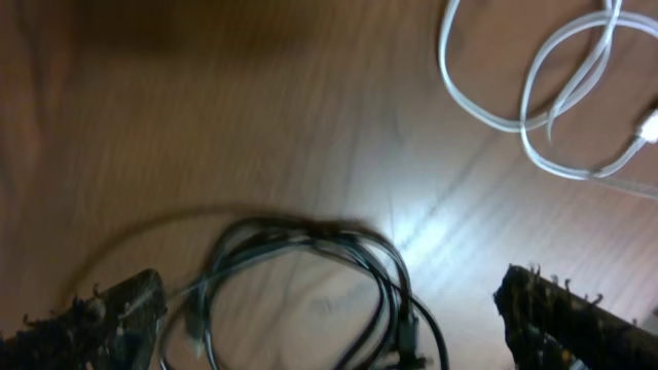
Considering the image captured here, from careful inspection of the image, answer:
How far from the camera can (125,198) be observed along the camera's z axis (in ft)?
0.643

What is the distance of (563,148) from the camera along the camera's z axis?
0.217m

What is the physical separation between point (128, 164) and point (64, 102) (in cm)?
4.5

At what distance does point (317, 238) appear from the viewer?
21.5cm

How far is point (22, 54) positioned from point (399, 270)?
0.817 ft

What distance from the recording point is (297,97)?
0.190 meters

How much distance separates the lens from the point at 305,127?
0.195m

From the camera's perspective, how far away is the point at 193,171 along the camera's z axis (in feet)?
0.642

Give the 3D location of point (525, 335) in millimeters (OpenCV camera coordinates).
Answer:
(50, 38, 83)

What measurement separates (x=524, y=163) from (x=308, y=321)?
0.593ft

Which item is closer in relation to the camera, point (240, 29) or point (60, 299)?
point (240, 29)

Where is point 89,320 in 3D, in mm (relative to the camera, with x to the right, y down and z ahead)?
(-48, 28, 68)

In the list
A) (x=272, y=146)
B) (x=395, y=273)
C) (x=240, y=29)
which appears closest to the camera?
(x=240, y=29)

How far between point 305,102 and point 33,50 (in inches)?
5.57

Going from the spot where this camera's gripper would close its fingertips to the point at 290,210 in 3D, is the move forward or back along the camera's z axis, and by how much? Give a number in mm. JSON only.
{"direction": "forward", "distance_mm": 114}

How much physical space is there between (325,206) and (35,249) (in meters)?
0.177

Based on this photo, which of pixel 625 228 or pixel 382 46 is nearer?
pixel 382 46

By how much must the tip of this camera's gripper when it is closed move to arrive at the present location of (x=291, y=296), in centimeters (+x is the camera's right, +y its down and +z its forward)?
(-2.3, 4.2, 13.3)

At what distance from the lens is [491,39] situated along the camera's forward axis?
19.1cm

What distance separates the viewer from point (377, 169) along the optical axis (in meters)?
0.207

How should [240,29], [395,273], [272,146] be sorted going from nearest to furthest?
1. [240,29]
2. [272,146]
3. [395,273]

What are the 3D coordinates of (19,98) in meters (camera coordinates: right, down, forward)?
(-0.162, -0.045, 0.175)

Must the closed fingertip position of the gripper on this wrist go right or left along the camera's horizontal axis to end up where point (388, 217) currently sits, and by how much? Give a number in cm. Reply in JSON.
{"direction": "right", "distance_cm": 4.1}

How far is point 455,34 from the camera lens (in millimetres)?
189

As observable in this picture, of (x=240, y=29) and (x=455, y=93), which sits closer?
(x=240, y=29)

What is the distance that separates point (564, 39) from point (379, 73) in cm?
11.3

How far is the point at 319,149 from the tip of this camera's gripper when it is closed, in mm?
119
